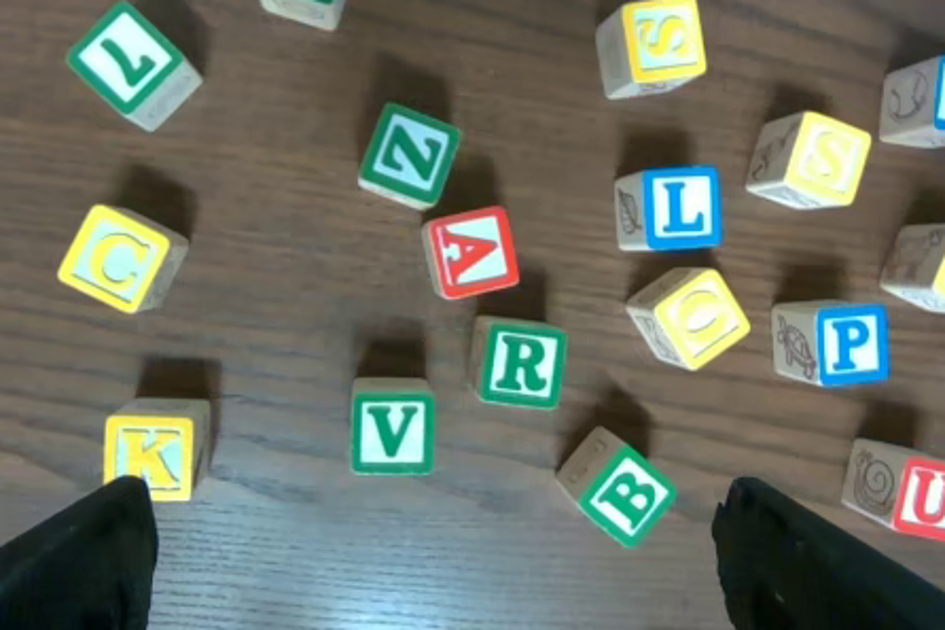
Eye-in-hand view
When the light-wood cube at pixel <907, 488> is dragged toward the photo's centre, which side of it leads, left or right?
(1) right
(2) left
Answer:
(2)
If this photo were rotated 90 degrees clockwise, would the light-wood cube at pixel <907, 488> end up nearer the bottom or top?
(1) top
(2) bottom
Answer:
(2)
